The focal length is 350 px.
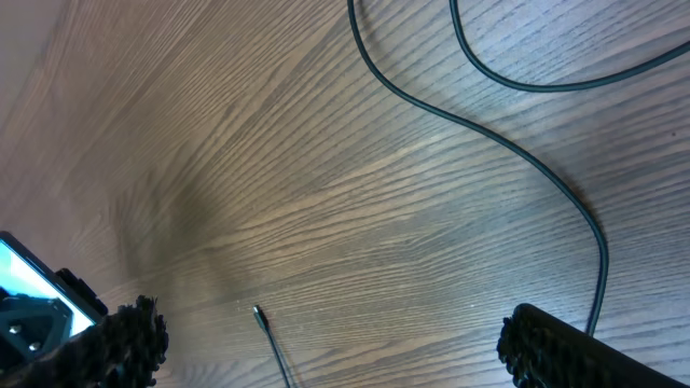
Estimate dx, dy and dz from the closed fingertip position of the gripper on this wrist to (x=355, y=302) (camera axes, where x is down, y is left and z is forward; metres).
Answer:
(0.074, -0.013, 0.252)

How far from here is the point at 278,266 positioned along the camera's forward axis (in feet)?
1.27

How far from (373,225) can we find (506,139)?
130mm

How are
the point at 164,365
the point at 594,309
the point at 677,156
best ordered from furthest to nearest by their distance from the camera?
the point at 164,365 → the point at 594,309 → the point at 677,156

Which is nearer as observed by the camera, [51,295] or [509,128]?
[509,128]

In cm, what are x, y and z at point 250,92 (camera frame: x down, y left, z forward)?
(-10.0, 9.1, 34.7)

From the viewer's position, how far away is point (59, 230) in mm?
662

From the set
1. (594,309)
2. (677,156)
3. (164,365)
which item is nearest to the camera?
(677,156)

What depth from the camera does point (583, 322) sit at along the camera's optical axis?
0.814 feet

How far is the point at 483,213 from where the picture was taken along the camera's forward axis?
265 mm

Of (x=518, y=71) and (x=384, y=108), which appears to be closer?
(x=518, y=71)

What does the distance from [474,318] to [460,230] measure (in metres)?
0.08

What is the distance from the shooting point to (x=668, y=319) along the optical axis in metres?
0.22

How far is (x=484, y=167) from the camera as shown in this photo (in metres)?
0.26

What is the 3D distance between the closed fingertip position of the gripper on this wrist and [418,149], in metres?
0.20

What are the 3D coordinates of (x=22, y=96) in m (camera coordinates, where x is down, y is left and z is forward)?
(-0.166, 0.552, 0.599)

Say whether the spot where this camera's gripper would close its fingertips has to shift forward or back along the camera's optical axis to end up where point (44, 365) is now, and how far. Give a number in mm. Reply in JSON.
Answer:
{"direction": "back", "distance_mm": 34}

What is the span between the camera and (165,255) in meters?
0.50

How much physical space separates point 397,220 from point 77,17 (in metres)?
0.50

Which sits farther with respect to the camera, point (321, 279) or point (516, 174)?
point (321, 279)

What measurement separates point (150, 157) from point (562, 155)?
458 millimetres

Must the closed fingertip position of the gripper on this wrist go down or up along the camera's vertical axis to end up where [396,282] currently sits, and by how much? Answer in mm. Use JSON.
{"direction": "down", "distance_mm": 47}

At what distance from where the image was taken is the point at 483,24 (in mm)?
234

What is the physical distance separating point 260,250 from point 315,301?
0.09 m

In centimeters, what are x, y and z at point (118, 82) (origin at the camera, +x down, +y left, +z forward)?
(-14.4, 29.2, 45.3)

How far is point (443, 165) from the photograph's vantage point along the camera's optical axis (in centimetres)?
27.0

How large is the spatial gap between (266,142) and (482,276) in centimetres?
23.3
